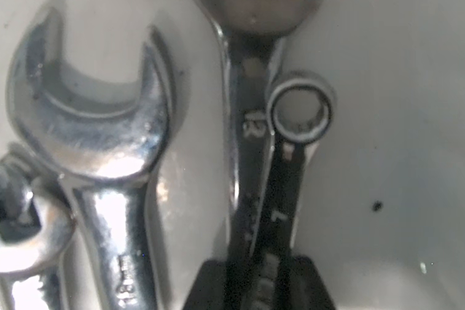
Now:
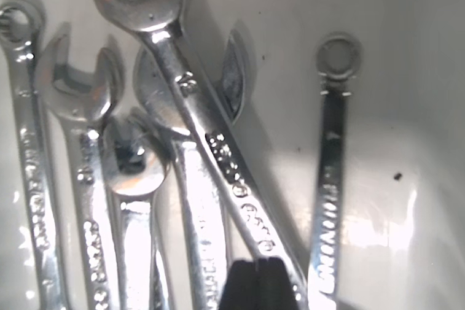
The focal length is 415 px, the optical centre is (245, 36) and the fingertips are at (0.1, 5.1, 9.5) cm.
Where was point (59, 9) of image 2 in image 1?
out of view
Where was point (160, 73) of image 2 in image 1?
[45, 94]
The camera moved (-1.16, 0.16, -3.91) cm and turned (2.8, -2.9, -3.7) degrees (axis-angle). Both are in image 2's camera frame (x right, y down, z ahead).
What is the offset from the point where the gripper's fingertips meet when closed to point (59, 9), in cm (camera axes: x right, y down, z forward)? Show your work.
Match in image 1: out of view, so can't triangulate
Depth by eye: about 12.2 cm
Right of the camera = (x - centre x) * depth / focal length = (59 - 245) * 12.2 / 415 = -5.5 cm
Down from the camera = (y - centre y) * depth / focal length = (9 - 36) * 12.2 / 415 = -0.8 cm
Offset = (right, down, depth) - fingertips = (-5.5, -0.8, 12.2) - (0.1, 5.1, 9.5) = (-5.6, -5.9, 2.7) cm
Between the fingers? no
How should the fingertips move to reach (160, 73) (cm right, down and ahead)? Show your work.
Match in image 1: (45, 94)
Lens distortion: small
With the camera's turn undone = (45, 94) rotated by (-2.8, 2.9, 3.7) degrees = (65, 101)
Parallax in x = 65 - 160 = -95 px
Pixels from centre = 65 - 245 = -180 px
Depth = (focal length * move right - pixels from centre * move ahead) / parallax = (415 * (-1.16) - (-180) * (-3.91)) / (-95) = (-481.4 - 703.8) / (-95) = -1185.2 / (-95) = 12.5 cm
Right of the camera = (x - centre x) * depth / focal length = (160 - 245) * 12.5 / 415 = -2.6 cm
Down from the camera = (y - centre y) * depth / focal length = (73 - 36) * 12.5 / 415 = 1.1 cm
Offset = (right, down, depth) - fingertips = (-2.6, 1.1, 12.5) - (0.1, 5.1, 9.5) = (-2.7, -4.0, 3.0) cm
Between the fingers? no
